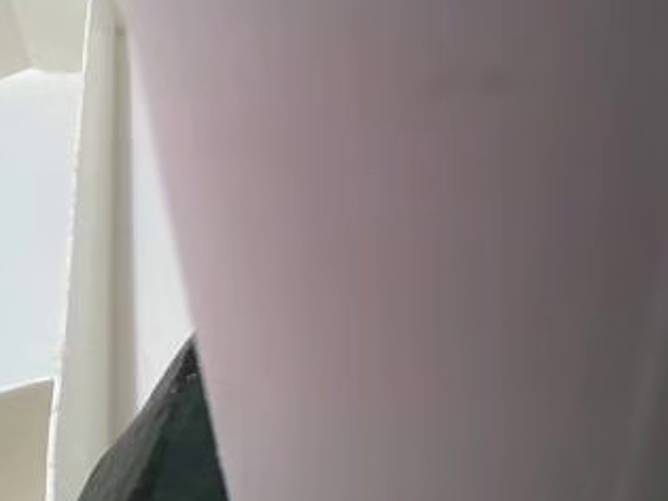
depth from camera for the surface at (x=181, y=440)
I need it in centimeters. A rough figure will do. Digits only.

7

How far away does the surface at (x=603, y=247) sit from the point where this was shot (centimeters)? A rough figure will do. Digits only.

5

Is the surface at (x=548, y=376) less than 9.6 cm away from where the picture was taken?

yep

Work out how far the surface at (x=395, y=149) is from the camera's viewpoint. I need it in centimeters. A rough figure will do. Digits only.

5

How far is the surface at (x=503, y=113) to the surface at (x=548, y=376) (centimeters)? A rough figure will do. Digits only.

2

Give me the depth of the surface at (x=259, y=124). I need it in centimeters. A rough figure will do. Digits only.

6

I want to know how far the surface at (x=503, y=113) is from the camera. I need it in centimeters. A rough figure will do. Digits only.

5

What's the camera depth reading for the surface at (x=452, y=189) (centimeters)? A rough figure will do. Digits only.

5

